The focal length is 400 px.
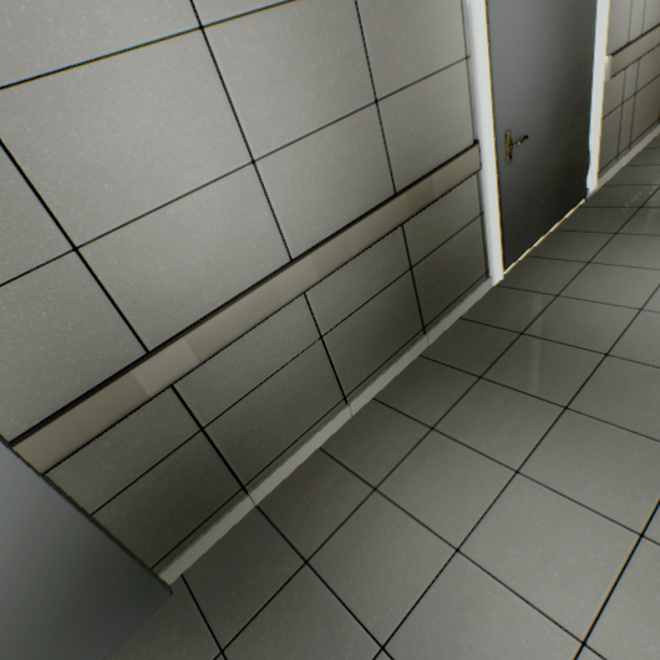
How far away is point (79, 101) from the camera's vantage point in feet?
4.34

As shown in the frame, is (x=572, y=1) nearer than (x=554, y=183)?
Yes

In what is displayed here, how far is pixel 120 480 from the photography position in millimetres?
1709

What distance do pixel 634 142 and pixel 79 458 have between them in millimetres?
5842

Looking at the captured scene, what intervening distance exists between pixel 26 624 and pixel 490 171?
140 inches

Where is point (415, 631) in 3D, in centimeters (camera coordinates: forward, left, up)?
(154, -33, -119)

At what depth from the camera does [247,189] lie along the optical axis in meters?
1.78

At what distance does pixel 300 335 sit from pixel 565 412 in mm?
1479

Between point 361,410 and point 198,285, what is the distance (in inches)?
54.5

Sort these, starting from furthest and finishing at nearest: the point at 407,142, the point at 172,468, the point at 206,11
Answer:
the point at 407,142, the point at 172,468, the point at 206,11

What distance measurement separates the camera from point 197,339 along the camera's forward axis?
1737mm

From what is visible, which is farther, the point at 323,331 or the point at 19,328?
the point at 323,331

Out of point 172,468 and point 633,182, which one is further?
point 633,182

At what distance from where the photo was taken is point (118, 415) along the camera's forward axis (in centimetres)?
159

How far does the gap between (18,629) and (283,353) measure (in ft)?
5.22

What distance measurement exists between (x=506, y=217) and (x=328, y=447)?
2.26 metres

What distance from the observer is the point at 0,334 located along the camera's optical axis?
132 centimetres

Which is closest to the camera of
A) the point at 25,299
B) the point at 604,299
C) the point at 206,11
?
the point at 25,299

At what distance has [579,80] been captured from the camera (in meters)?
3.41

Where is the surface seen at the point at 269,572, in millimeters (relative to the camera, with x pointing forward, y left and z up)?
(1898, 300, -1190)

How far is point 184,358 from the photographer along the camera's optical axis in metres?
1.72

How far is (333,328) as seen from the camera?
2325mm

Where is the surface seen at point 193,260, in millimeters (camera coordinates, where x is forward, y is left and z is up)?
(1698, 589, 294)
